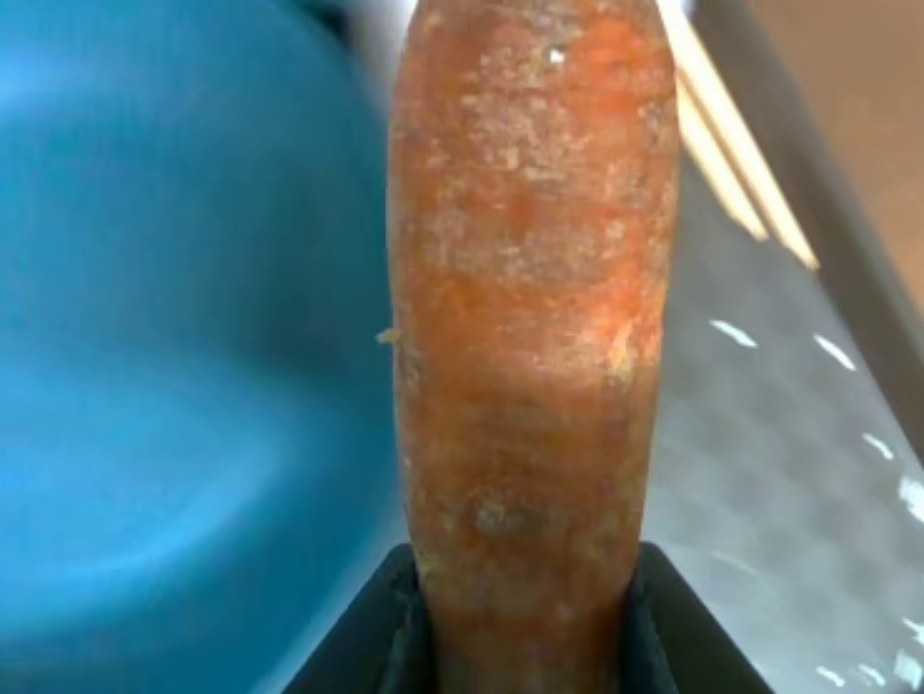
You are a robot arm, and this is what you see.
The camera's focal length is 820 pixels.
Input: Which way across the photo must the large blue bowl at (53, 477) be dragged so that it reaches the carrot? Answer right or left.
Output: right
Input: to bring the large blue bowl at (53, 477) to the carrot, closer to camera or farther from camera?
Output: closer
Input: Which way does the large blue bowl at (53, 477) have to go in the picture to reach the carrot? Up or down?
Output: up
